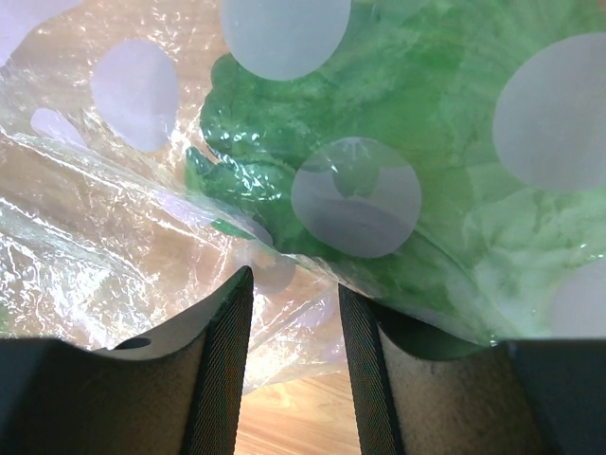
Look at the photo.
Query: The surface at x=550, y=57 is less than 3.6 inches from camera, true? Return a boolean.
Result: False
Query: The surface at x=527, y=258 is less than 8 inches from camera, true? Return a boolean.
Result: True
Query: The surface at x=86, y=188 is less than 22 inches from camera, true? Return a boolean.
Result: True
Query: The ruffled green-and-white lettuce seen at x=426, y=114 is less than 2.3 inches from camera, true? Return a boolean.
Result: False
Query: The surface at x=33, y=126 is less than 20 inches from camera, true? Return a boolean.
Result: True
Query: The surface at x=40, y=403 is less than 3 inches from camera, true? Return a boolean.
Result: True
